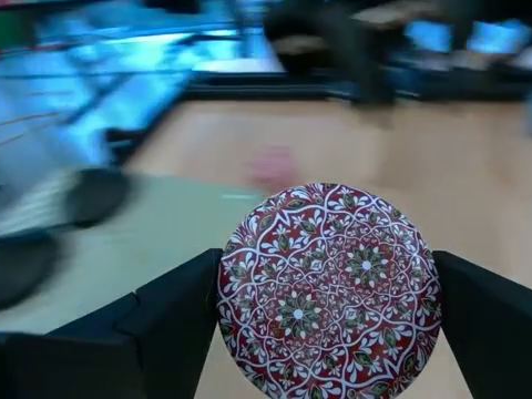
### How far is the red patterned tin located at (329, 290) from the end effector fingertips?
1.8 centimeters

